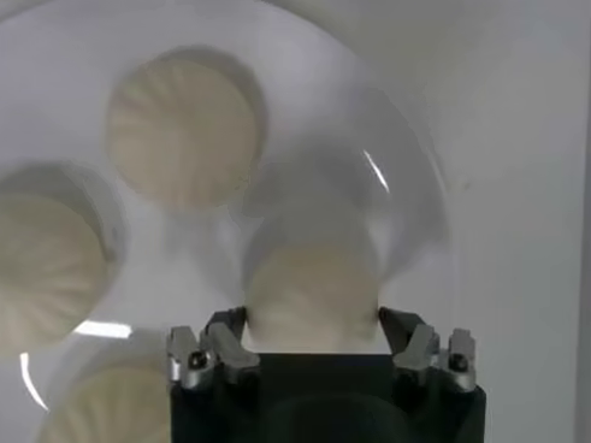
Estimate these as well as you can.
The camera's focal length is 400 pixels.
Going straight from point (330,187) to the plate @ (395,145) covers 1.9 inches.
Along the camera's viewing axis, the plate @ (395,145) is 9.7 inches out.
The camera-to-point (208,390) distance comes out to 5.6 inches.
